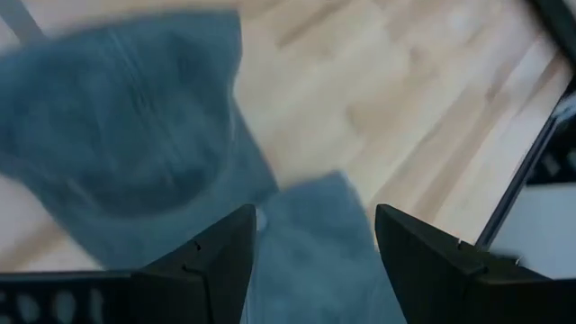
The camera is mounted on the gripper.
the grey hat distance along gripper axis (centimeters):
6.9
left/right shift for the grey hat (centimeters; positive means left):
+12.5
